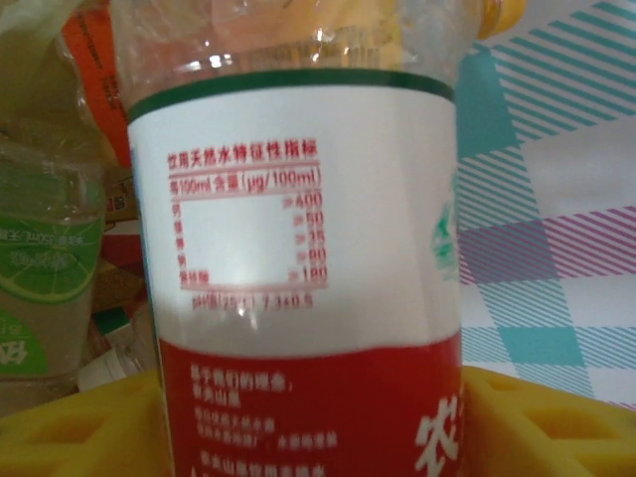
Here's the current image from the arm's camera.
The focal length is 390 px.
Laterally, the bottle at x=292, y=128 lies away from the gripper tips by 4 mm to the left.
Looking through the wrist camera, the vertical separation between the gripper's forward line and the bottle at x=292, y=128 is 62 mm up.
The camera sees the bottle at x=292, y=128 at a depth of 56 mm.
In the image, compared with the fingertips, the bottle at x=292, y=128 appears higher.
